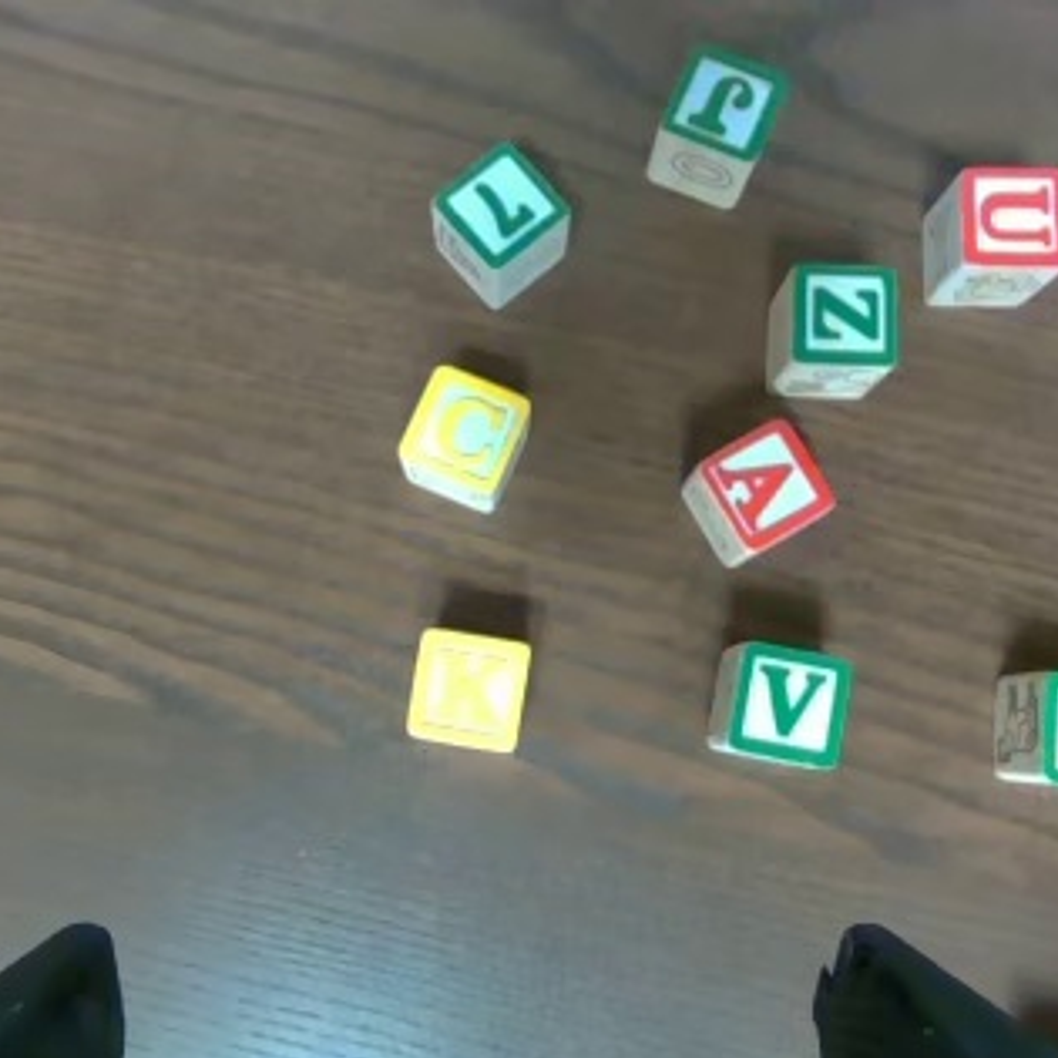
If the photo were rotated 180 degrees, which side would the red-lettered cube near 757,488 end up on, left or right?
left
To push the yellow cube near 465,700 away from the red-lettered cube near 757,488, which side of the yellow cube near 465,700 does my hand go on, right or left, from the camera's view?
right
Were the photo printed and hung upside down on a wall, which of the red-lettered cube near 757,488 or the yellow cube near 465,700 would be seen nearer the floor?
the red-lettered cube
